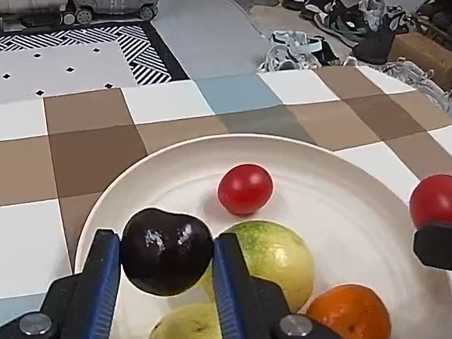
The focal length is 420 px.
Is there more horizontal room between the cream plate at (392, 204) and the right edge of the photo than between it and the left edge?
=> no
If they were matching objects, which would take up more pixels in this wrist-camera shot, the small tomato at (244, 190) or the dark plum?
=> the dark plum
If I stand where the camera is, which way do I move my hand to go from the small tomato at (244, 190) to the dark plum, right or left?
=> left
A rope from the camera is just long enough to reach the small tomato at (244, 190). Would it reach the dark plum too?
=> yes
